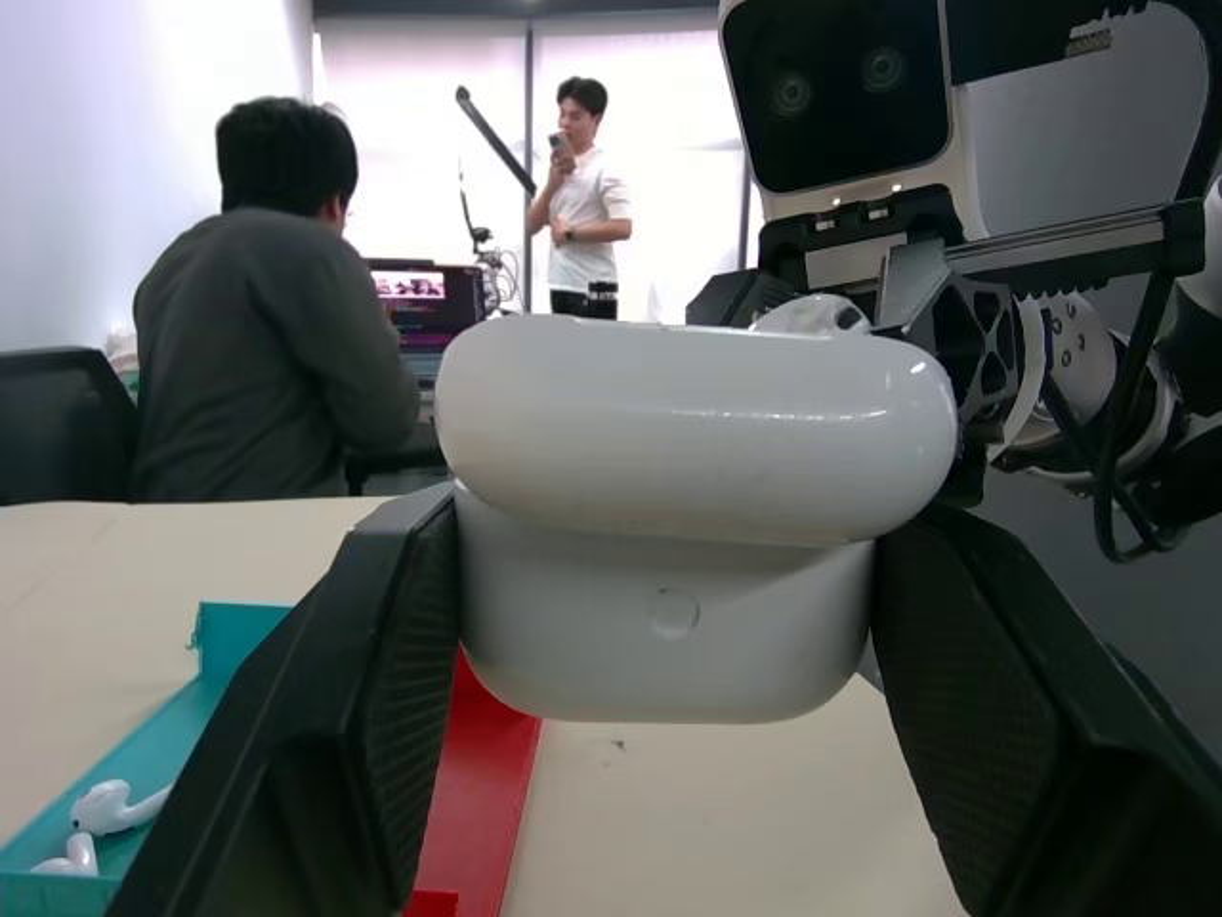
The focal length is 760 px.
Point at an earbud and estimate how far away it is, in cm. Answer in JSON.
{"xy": [104, 812], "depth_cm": 25.9}
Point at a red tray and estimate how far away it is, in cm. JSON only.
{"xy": [493, 812], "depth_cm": 29.5}
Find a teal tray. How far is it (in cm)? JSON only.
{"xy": [149, 759], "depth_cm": 31.6}
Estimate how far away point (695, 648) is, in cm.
8.8
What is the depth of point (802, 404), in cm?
7.1
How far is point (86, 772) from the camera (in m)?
0.31
